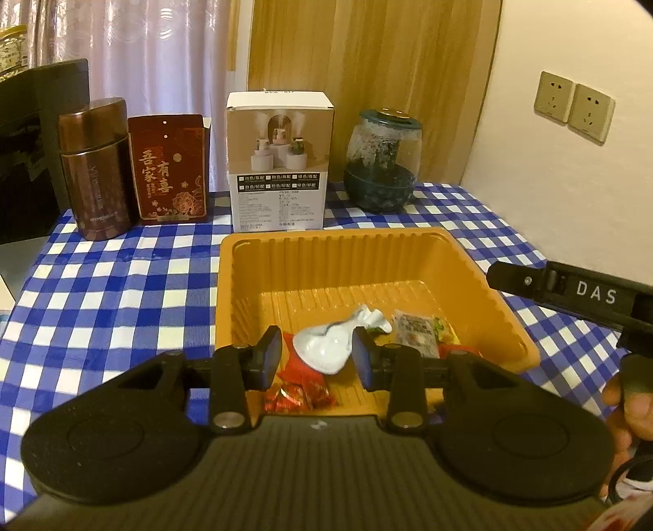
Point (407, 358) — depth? 9.0cm.
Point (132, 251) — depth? 36.6cm.
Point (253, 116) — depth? 33.3cm.
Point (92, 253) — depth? 35.0cm.
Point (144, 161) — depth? 35.5cm.
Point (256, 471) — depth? 4.5cm.
